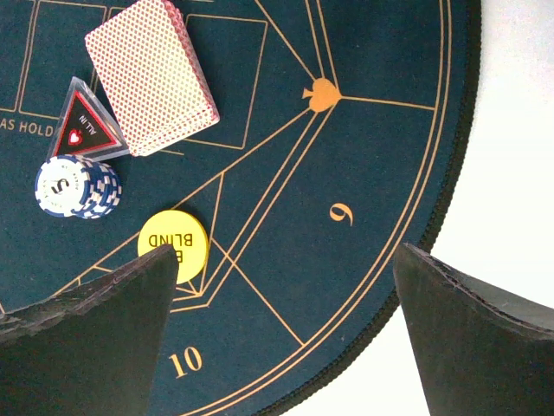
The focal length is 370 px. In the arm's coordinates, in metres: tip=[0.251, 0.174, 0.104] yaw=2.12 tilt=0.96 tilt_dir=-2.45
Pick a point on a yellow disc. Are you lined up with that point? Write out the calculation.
Yellow disc: at (173, 227)
Going straight down, the gripper lands at: (315, 245)
Gap right in the image ≈ -0.095 m
Gap up in the image ≈ 0.012 m
Image right, in the arm's axes = (cos(yaw), sin(yaw)) = (cos(2.12), sin(2.12)) = (-0.522, 0.853)
Image up, in the arm's axes = (-sin(yaw), cos(yaw)) = (-0.853, -0.522)
Move = gap right · image right + gap up · image up = -0.095 · (-0.522, 0.853) + 0.012 · (-0.853, -0.522) = (0.039, -0.087) m
Goal = tip + move = (0.251, 0.174) + (0.039, -0.087) = (0.290, 0.087) m
Distance to move = √(0.039² + (-0.087)²) = 0.095 m
Lined up (within 0.02 m)? 0.095 ≥ 0.02, so no
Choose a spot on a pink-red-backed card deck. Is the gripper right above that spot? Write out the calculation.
Pink-red-backed card deck: at (138, 45)
Going straight down, the gripper lands at: (315, 245)
Gap right in the image ≈ -0.115 m
Gap up in the image ≈ 0.136 m
Image right, in the arm's axes = (cos(yaw), sin(yaw)) = (cos(2.12), sin(2.12)) = (-0.522, 0.853)
Image up, in the arm's axes = (-sin(yaw), cos(yaw)) = (-0.853, -0.522)
Move = gap right · image right + gap up · image up = -0.115 · (-0.522, 0.853) + 0.136 · (-0.853, -0.522) = (-0.056, -0.169) m
Goal = tip + move = (0.251, 0.174) + (-0.056, -0.169) = (0.195, 0.005) m
Distance to move = √((-0.056)² + (-0.169)²) = 0.178 m
Lined up (within 0.02 m)? 0.178 ≥ 0.02, so no
